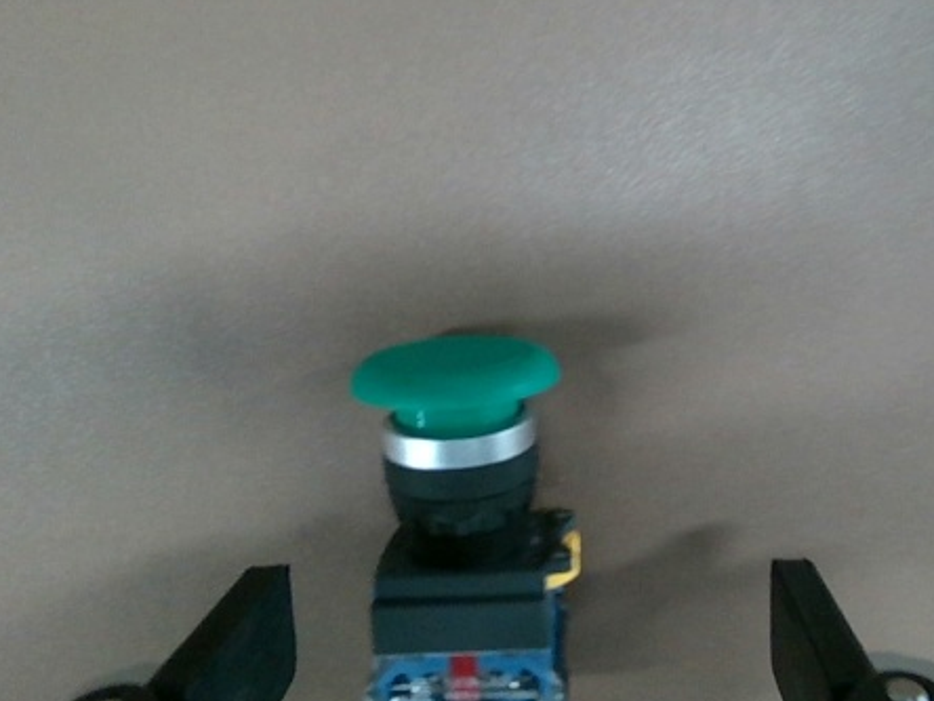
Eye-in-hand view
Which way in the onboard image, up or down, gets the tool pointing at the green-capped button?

Up.

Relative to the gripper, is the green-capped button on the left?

Yep.

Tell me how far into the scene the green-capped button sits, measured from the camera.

149 mm.

